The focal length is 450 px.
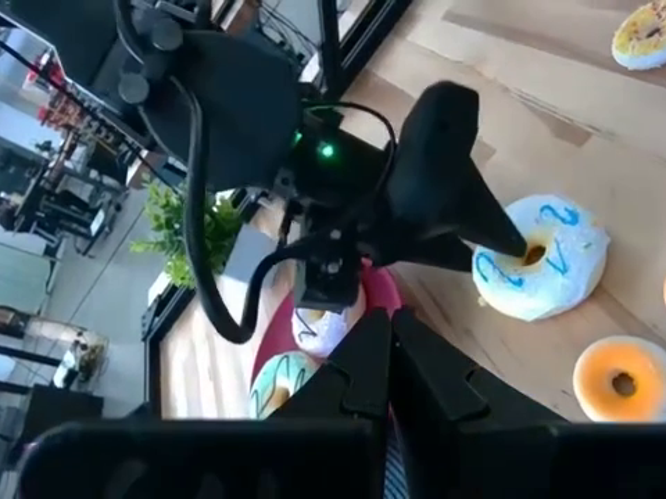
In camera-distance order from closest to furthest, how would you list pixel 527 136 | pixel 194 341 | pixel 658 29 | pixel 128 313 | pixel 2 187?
pixel 658 29 < pixel 527 136 < pixel 194 341 < pixel 128 313 < pixel 2 187

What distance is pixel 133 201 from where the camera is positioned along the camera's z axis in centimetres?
532.6

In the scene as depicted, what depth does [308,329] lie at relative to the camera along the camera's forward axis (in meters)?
0.41

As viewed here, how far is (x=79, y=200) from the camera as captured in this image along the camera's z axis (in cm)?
540.9

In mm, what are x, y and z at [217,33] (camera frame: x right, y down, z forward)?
(-49, -91, 193)

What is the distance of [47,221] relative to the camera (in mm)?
5242

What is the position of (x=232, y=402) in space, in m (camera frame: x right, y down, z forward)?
(-0.115, 0.176, 0.519)

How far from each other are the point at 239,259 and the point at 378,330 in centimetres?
45.6

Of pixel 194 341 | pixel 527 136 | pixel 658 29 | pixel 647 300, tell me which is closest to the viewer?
pixel 647 300

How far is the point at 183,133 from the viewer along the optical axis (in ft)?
0.65

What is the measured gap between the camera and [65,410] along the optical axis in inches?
131.97

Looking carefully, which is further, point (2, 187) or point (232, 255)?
point (2, 187)

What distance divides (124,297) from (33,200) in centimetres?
181.0

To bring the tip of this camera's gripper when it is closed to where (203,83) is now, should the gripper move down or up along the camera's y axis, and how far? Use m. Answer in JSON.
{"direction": "up", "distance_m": 0.091}

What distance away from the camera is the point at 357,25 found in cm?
62.7

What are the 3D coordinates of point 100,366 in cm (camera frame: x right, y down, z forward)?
(-204.4, 103.5, 401.7)

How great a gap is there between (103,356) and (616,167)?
4.49 m

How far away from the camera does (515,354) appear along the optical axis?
28.7cm

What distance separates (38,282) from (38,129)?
66.13 inches

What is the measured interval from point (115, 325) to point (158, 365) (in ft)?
12.67

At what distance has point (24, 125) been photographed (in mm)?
5102

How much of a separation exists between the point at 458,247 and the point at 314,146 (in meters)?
0.13

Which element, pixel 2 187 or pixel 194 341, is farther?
pixel 2 187

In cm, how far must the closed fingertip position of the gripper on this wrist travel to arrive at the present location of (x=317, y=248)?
14.6

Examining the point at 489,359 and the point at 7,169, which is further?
the point at 7,169

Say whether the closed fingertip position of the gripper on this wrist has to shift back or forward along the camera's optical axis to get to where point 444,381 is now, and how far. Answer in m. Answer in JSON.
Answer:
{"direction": "back", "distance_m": 0.041}

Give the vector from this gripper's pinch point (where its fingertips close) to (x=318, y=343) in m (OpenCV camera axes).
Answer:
(-0.027, 0.061, 0.280)
